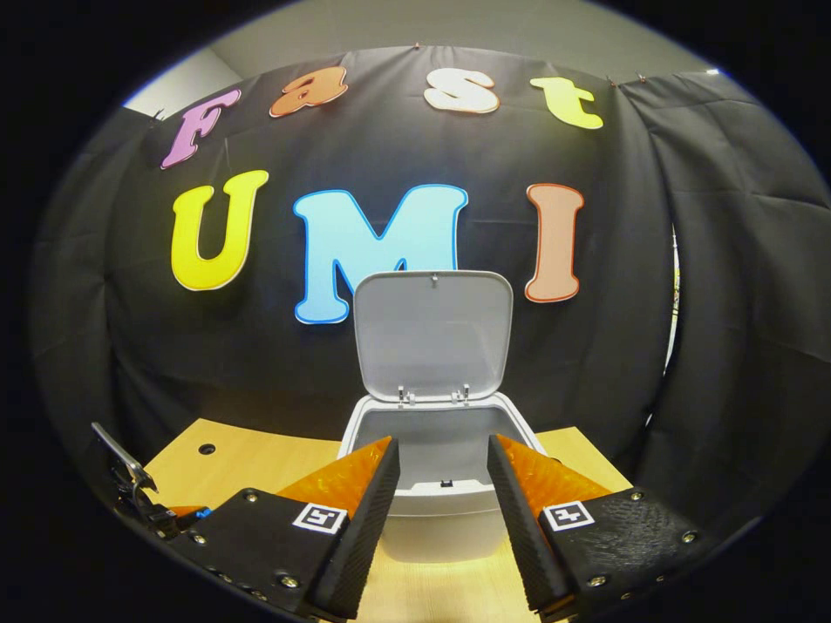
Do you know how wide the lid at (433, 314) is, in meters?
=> In reality, the lid at (433, 314) is 0.188 meters wide.
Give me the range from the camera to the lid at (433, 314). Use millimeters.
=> In this image, the depth of the lid at (433, 314) is roughly 327 millimeters.
